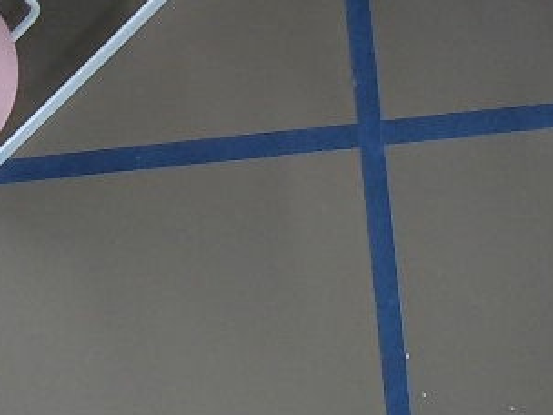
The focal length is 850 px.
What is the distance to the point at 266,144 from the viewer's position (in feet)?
1.120

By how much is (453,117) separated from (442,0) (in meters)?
0.046

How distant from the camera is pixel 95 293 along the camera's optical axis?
34.5 cm

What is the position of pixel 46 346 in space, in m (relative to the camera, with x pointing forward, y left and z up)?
(0.346, 0.095, -0.057)

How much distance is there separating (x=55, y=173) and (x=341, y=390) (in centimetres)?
14.6

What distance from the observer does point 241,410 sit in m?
0.344

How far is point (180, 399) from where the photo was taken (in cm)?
34.5

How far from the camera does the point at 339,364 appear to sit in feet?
1.124

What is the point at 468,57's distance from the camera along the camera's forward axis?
1.110 ft

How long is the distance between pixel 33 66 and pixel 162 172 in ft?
0.224

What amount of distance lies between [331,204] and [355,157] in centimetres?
2.1

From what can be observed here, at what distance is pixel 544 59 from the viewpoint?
338 mm

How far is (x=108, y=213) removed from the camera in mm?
344

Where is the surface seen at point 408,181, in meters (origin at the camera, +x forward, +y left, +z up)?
(0.340, -0.053, 0.011)

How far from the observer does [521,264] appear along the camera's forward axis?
0.340m

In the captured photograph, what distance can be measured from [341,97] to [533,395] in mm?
142

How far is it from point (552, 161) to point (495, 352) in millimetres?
79

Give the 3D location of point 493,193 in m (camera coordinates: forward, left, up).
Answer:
(0.339, -0.086, 0.005)
